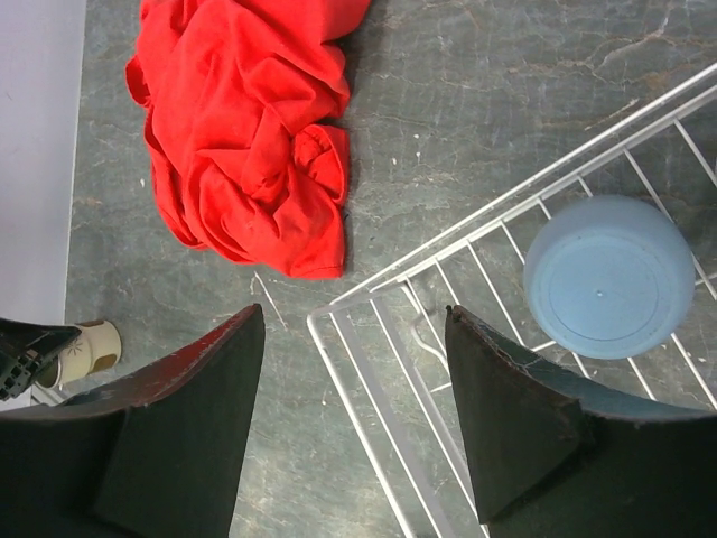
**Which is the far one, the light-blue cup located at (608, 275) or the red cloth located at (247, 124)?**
red cloth

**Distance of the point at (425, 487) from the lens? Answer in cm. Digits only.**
27.1

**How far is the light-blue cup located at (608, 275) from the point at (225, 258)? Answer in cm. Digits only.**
35.0

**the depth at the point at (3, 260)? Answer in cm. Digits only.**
62.1

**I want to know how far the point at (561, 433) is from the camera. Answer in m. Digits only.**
0.066

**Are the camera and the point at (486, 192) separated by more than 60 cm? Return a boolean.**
false

